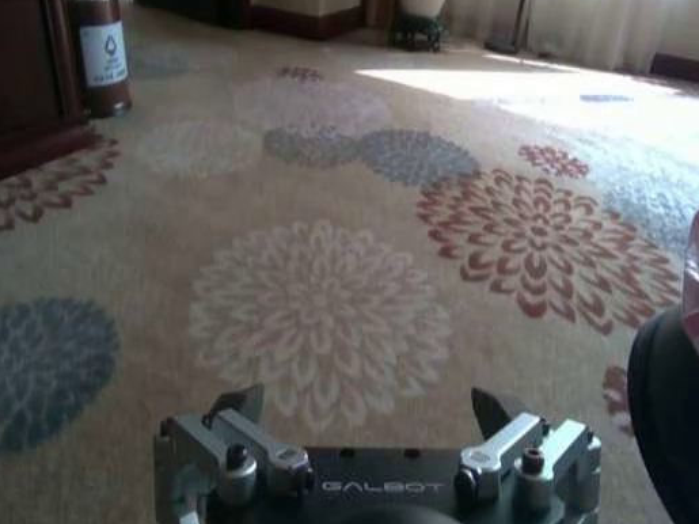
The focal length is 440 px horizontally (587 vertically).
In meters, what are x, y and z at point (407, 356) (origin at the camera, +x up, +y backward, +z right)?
(-0.109, -0.685, 0.090)

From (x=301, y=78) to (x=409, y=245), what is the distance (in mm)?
1074

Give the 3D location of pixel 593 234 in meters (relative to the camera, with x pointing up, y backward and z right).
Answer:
(0.050, -1.039, 0.576)

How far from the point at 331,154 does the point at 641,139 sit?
1.220 metres

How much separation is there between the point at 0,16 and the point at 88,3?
29.5 cm

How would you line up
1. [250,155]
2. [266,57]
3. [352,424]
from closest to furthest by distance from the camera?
[352,424] → [250,155] → [266,57]

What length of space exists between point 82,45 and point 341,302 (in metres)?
0.948

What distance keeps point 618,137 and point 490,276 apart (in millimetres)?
1115

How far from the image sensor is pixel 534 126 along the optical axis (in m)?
1.624

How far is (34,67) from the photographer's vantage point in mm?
982

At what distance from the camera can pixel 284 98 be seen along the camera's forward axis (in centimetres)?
156.7

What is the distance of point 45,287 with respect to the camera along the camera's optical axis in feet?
2.349

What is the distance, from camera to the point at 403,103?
165.0 centimetres

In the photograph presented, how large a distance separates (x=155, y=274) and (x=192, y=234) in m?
0.121

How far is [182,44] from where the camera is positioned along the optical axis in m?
2.012

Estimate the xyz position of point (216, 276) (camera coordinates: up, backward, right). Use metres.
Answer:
(-0.018, -0.781, -0.236)

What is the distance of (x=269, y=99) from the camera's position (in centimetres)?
153.4

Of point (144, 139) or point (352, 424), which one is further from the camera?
point (144, 139)

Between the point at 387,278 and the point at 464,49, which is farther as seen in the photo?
the point at 464,49

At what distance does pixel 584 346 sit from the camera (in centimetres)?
74.1

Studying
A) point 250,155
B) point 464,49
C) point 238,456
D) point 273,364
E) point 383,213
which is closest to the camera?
point 238,456

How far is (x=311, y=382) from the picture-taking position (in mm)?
629

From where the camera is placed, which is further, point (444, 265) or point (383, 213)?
point (383, 213)
